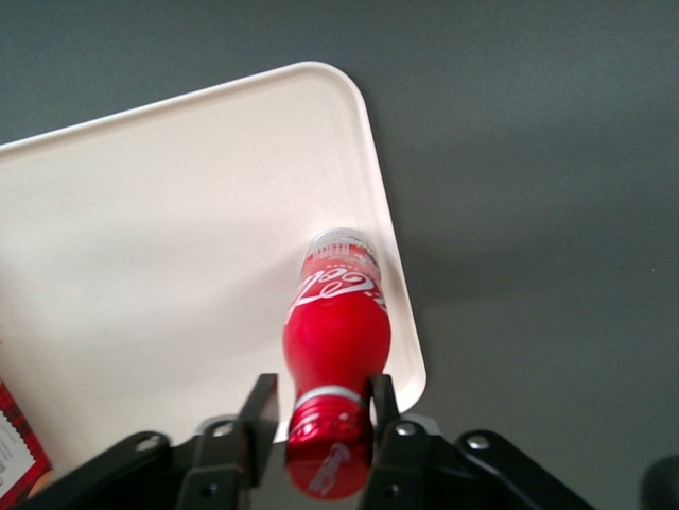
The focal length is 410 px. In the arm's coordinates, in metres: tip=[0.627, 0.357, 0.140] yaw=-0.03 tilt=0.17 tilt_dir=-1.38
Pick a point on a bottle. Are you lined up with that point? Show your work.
Bottle: at (335, 332)
Spot straight below the gripper: (318, 396)
Offset right in the picture: about 0.007 m
Offset up in the picture: about 0.022 m
Picture right, in the arm's axes = (cos(yaw), sin(yaw)) = (cos(-0.03), sin(-0.03)) = (1.000, -0.030)
Picture up, in the arm's axes = (-sin(yaw), cos(yaw)) = (0.030, 1.000)
Move = offset right * picture right + offset up * picture up = 0.007 * (1.000, -0.030) + 0.022 * (0.030, 1.000) = (0.008, 0.022) m
New position = tip + move = (0.627, 0.357) + (0.008, 0.022) = (0.635, 0.379) m
Length of the move = sqrt(0.008^2 + 0.022^2) = 0.023 m
Lined up (within 0.02 m)? 0.023 >= 0.02, so no
